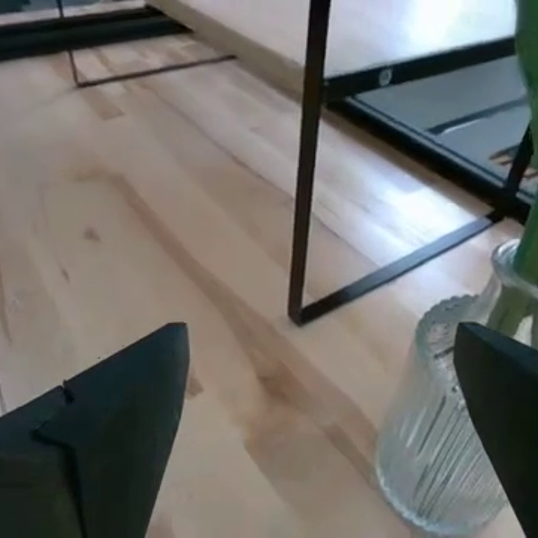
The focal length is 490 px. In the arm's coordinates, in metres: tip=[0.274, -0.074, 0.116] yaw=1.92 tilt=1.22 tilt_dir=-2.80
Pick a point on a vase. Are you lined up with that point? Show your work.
Vase: pixel (438, 484)
Spot straight below the gripper: below the image
Error right in the image ≈ 0.048 m
Error up in the image ≈ 0.015 m
Image right, in the arm's axes = (cos(yaw), sin(yaw)) = (cos(1.92), sin(1.92)) = (-0.342, 0.940)
Image up, in the arm's axes = (-sin(yaw), cos(yaw)) = (-0.940, -0.342)
Move = error right × image right + error up × image up = 0.048 × (-0.342, 0.940) + 0.015 × (-0.940, -0.342) = (-0.031, 0.040) m
Target = tip + move = (0.274, -0.074) + (-0.031, 0.040) = (0.243, -0.034) m
Length of the move = √((-0.031)² + 0.040²) = 0.051 m
Lined up (within 0.02 m)? 0.051 ≥ 0.02, so no
